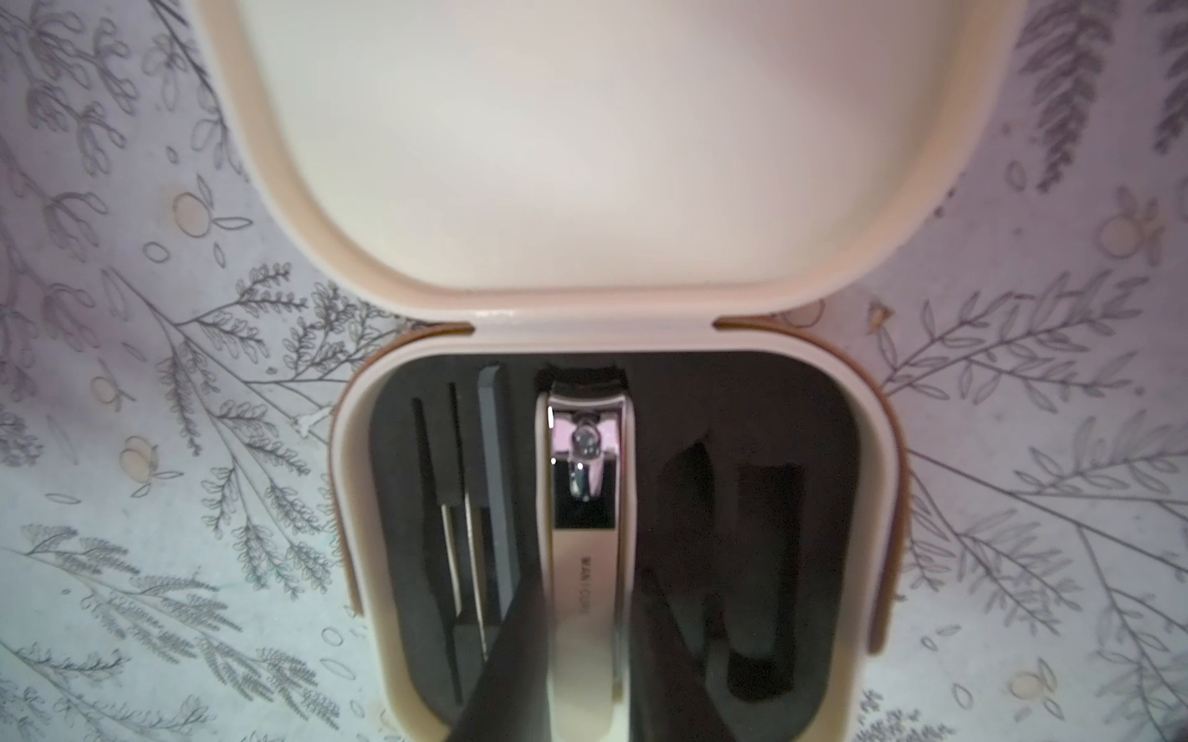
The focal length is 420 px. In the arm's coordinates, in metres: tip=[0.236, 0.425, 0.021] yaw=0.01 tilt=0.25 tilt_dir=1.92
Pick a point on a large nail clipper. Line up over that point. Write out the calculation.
Large nail clipper: at (588, 514)
Spot straight below the gripper: (589, 603)
Gap right in the picture ~ -0.001 m
Gap up in the picture ~ 0.023 m
Picture right, in the arm's axes = (cos(yaw), sin(yaw)) = (cos(0.01), sin(0.01)) = (1.000, 0.010)
Picture up, in the arm's axes = (-sin(yaw), cos(yaw)) = (-0.010, 1.000)
Move = gap right * picture right + gap up * picture up = -0.001 * (1.000, 0.010) + 0.023 * (-0.010, 1.000) = (-0.001, 0.023) m
New position = tip + move = (0.236, 0.425) + (-0.001, 0.023) = (0.235, 0.448) m
Distance to move = sqrt((-0.001)**2 + 0.023**2) = 0.023 m
Lined up before the move (within 0.02 m)? 0.023 >= 0.02, so no
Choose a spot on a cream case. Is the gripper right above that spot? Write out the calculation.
Cream case: at (871, 489)
Spot straight below the gripper: (589, 603)
Gap right in the picture ~ 0.060 m
Gap up in the picture ~ 0.026 m
Picture right, in the arm's axes = (cos(yaw), sin(yaw)) = (cos(0.01), sin(0.01)) = (1.000, 0.010)
Picture up, in the arm's axes = (-sin(yaw), cos(yaw)) = (-0.010, 1.000)
Move = gap right * picture right + gap up * picture up = 0.060 * (1.000, 0.010) + 0.026 * (-0.010, 1.000) = (0.060, 0.027) m
New position = tip + move = (0.236, 0.425) + (0.060, 0.027) = (0.296, 0.452) m
Distance to move = sqrt(0.060**2 + 0.027**2) = 0.066 m
Lined up (within 0.02 m)? 0.066 >= 0.02, so no
